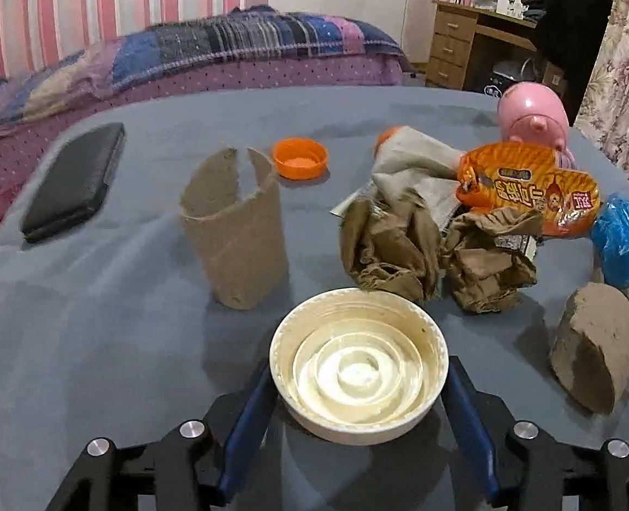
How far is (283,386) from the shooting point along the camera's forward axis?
0.101m

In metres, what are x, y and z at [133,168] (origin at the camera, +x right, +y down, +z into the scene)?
(-0.157, -0.076, 0.255)

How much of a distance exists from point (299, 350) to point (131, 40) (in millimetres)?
1648

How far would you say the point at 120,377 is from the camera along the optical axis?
0.416 feet

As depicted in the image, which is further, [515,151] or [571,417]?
[515,151]

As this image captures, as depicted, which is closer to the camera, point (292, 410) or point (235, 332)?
point (292, 410)

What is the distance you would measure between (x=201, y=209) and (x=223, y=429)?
9.7 cm

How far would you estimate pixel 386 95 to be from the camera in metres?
0.352

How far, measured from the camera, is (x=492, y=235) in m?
0.135

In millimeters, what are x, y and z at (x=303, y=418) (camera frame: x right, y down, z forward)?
(-5, 49, 94)

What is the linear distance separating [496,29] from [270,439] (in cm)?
244.4

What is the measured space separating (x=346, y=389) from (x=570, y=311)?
108 mm

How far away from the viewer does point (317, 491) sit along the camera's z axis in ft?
0.318

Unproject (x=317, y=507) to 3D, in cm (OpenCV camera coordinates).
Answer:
(-0.2, 8.5, 9.2)

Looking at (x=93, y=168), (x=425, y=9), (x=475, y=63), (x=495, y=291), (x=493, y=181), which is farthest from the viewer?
(x=425, y=9)

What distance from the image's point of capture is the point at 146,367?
0.131m

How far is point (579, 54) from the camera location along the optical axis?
1.026 meters

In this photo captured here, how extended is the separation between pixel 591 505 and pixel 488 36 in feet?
8.089

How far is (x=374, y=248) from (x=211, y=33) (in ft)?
3.667

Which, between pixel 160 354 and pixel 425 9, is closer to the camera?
pixel 160 354

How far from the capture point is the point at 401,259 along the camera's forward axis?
0.434ft

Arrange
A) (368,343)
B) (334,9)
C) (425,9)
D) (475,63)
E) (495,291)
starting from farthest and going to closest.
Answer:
1. (425,9)
2. (334,9)
3. (475,63)
4. (495,291)
5. (368,343)

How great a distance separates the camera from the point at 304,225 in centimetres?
19.9
